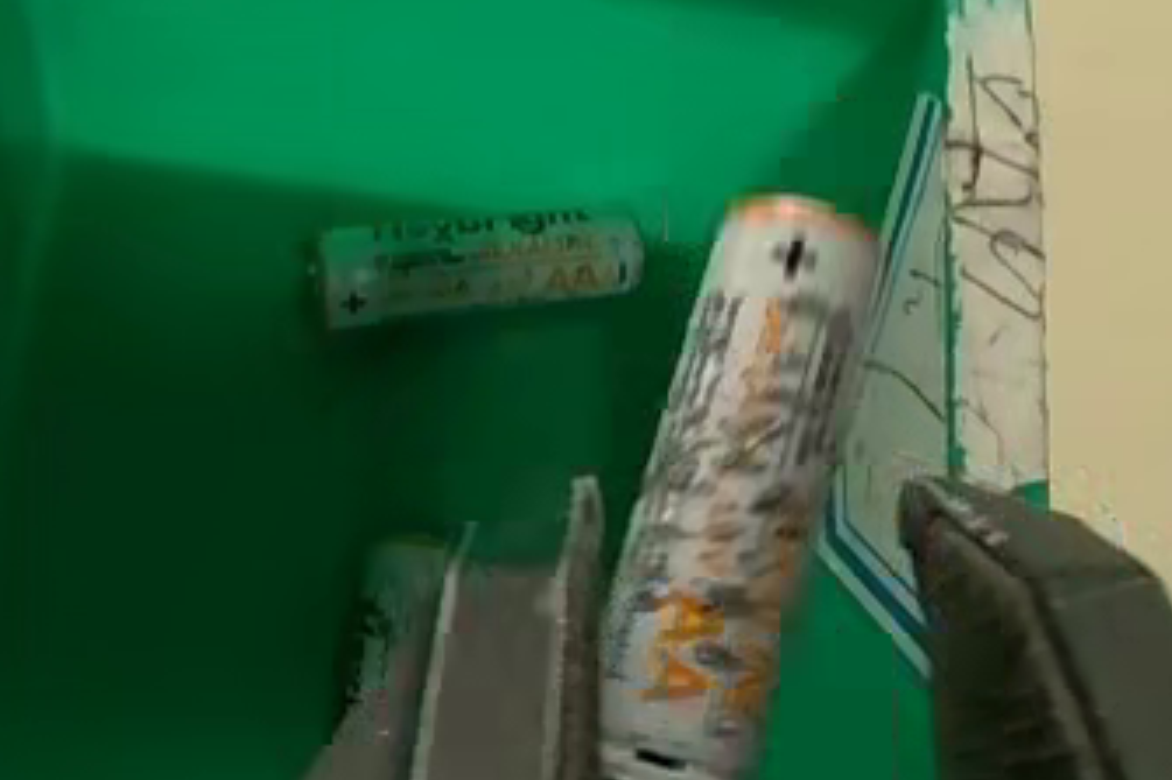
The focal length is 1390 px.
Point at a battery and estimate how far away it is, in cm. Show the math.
Pixel: (715, 557)
Edges: (645, 476), (817, 523)
Size in the image = √((817 - 645)² + (523 - 476)²) = 178 px
Real size ≈ 1.9 cm
Depth = focal length × real size / size in the image = 1390 × 1.9 / 178 = 14.8 cm
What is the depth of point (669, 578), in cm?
14.0
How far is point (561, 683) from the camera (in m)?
0.071
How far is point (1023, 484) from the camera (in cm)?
14.6
